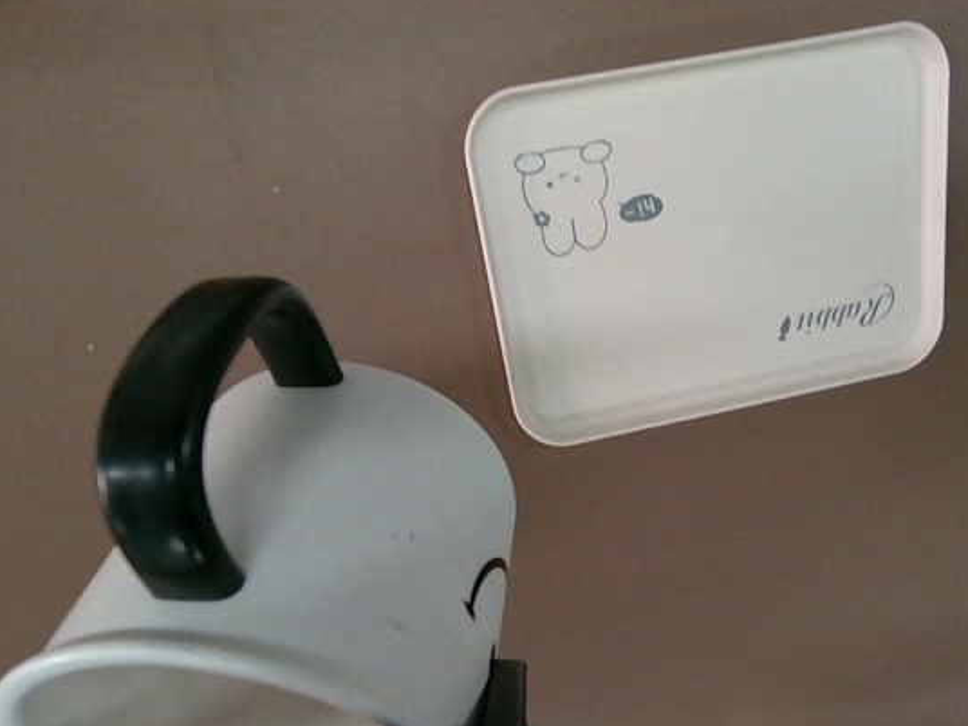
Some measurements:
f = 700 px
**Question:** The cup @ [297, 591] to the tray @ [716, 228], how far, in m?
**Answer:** 0.397 meters

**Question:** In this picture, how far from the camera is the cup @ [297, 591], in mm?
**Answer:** 119 millimeters

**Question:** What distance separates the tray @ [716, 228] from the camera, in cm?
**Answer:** 44.5 centimeters

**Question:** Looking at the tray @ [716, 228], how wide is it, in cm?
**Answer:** 30.5 centimeters

